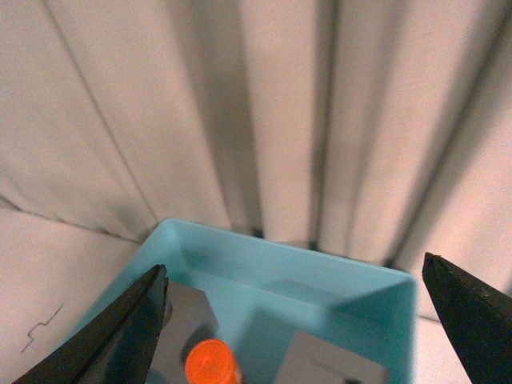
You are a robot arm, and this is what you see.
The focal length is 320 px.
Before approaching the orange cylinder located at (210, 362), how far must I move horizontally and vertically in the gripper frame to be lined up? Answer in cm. 5 cm left, 21 cm down
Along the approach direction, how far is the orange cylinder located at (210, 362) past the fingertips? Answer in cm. about 10 cm
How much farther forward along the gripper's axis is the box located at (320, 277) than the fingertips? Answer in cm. about 19 cm
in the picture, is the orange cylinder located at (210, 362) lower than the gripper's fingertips yes
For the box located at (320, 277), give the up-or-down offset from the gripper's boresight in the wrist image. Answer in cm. 19 cm down
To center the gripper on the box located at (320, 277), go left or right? right
